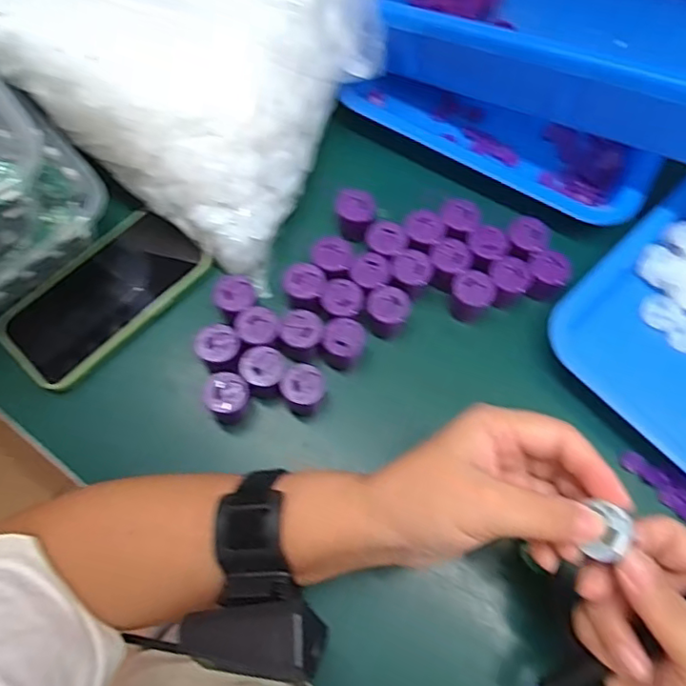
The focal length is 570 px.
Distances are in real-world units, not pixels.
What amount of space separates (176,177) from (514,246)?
0.24 meters

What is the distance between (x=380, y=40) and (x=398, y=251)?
0.16m

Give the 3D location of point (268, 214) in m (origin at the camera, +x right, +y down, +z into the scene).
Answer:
(-0.056, -0.095, 0.427)

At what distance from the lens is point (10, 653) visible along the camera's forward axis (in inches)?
9.42

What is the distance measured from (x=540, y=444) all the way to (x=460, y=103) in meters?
0.35

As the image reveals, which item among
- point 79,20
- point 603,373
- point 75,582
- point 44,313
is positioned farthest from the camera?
point 44,313

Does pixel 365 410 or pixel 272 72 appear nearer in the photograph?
pixel 272 72

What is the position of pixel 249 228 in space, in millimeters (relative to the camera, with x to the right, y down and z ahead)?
(-68, -83, 416)

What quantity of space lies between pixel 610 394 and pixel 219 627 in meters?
0.29

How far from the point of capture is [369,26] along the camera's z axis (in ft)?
1.41

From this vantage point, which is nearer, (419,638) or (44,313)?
(419,638)

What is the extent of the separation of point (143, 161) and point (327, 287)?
0.491ft

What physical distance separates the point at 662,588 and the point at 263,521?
0.19 metres

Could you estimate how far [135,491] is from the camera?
0.32 metres

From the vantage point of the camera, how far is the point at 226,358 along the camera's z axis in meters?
0.39

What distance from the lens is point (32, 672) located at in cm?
24.7

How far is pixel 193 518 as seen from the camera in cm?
29.9

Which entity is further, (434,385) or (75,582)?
(434,385)

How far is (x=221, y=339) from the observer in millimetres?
389

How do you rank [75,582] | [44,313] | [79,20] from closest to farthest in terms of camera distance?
[75,582], [79,20], [44,313]

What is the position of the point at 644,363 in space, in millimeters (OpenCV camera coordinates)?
(218, 15, 414)

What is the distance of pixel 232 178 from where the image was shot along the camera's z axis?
1.295ft

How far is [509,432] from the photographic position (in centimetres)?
28.2
